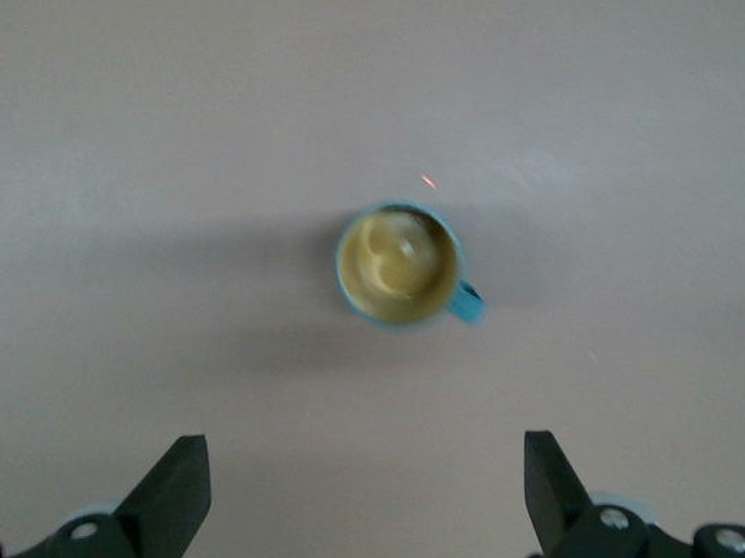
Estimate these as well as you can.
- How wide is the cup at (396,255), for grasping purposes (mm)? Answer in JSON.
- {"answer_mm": 96}
